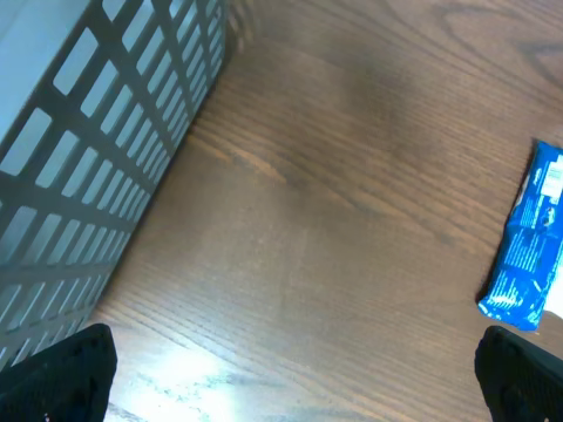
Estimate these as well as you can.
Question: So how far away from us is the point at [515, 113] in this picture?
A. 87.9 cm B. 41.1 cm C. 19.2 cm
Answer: B

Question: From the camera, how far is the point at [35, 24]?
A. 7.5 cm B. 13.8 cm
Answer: B

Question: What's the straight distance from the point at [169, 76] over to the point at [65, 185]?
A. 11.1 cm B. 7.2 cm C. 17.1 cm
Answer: A

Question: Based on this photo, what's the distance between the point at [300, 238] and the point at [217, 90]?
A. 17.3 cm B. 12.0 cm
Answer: A

